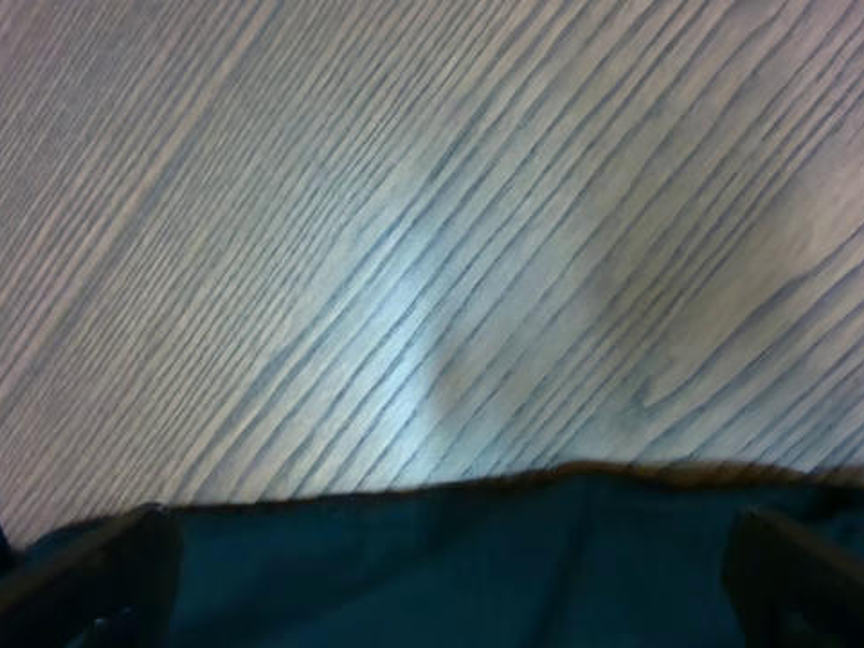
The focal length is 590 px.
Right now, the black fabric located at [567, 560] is 15cm from the gripper tips.
